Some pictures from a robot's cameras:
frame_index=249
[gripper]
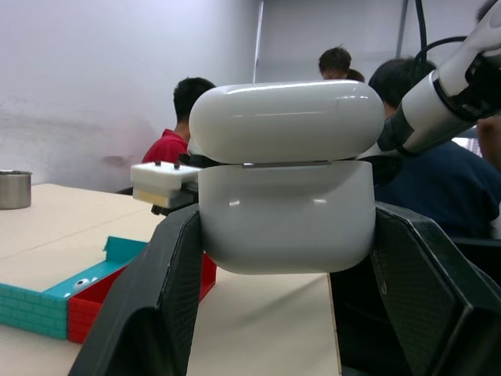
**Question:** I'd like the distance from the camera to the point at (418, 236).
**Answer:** 6.9 cm

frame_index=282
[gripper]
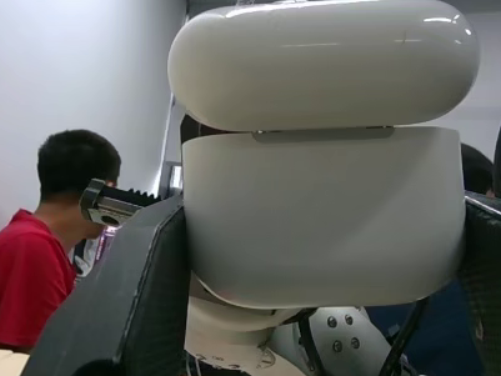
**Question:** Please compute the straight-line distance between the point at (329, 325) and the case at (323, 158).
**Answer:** 18.7 cm

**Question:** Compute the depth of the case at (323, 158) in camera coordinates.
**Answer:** 8.7 cm

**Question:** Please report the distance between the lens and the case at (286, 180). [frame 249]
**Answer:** 8.4 cm

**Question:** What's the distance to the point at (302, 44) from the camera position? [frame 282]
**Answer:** 7.5 cm

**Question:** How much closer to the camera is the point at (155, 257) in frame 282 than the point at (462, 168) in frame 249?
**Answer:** 75.6 cm

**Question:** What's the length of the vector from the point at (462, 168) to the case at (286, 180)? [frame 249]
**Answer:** 95.8 cm

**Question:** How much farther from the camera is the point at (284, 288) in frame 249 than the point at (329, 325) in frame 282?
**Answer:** 12.6 cm

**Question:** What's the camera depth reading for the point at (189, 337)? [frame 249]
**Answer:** 7.2 cm

